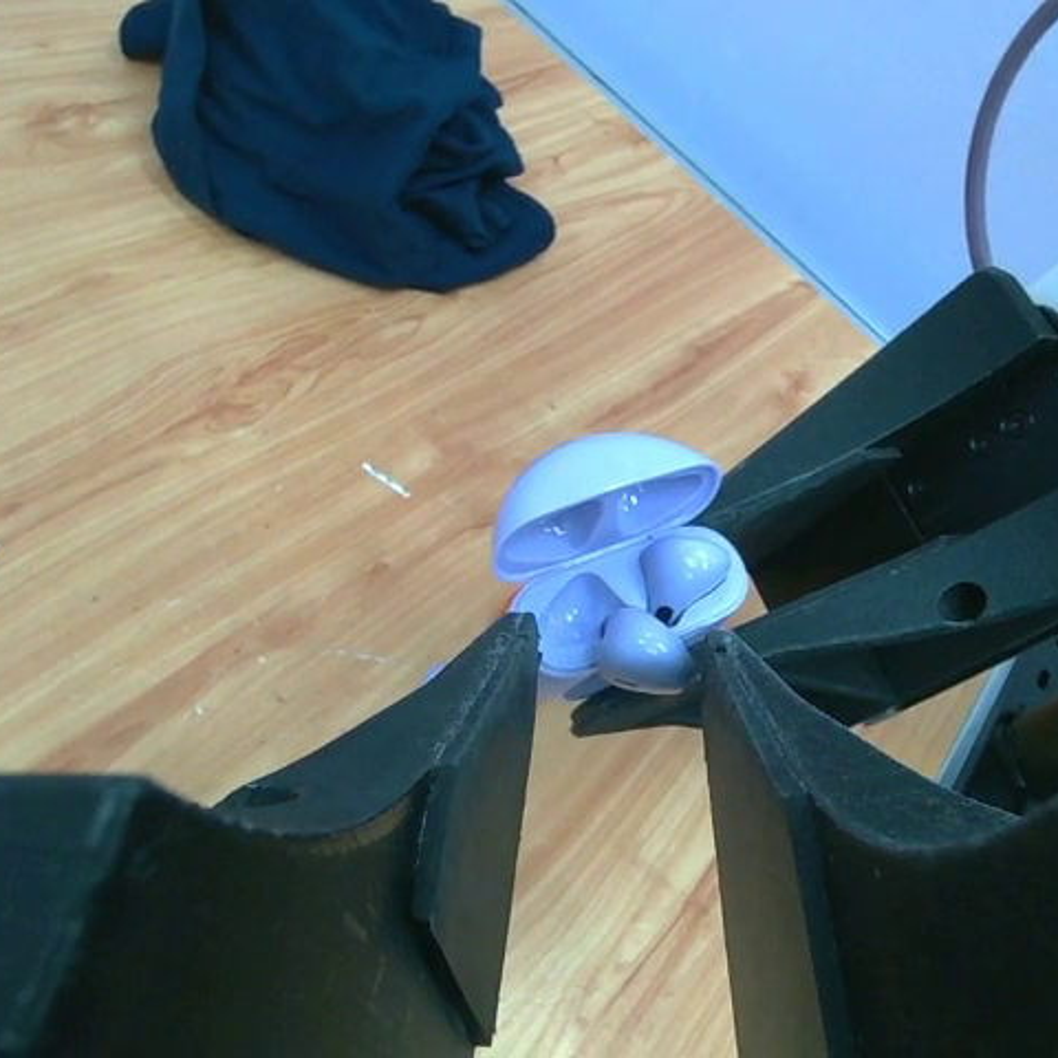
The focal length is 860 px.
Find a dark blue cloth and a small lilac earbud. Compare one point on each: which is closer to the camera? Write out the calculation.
Dark blue cloth: pixel (331, 126), depth ≈ 42.2 cm
Small lilac earbud: pixel (644, 655), depth ≈ 15.5 cm
Depths: 15.5 < 42.2
Answer: small lilac earbud
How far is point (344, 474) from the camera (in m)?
0.394
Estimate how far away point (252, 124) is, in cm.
42.3
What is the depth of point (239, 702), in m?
0.325
